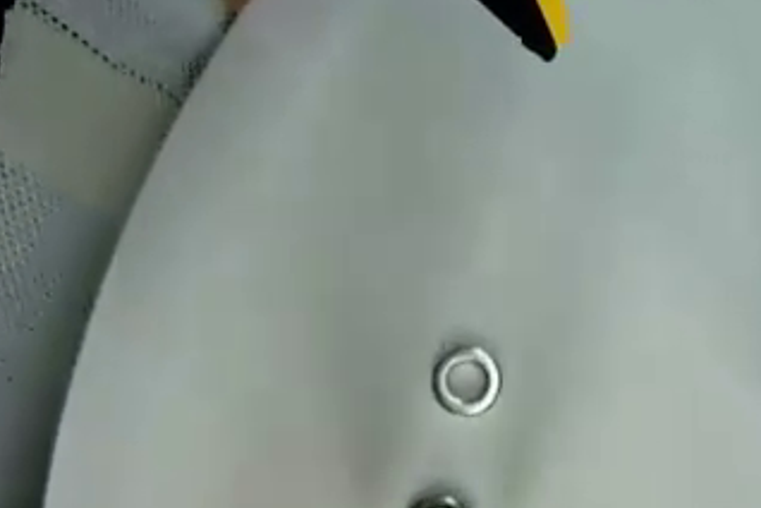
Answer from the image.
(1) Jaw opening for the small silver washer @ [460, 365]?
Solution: That'd be about 18 millimetres.
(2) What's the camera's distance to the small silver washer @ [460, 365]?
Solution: Looks like 140 millimetres.
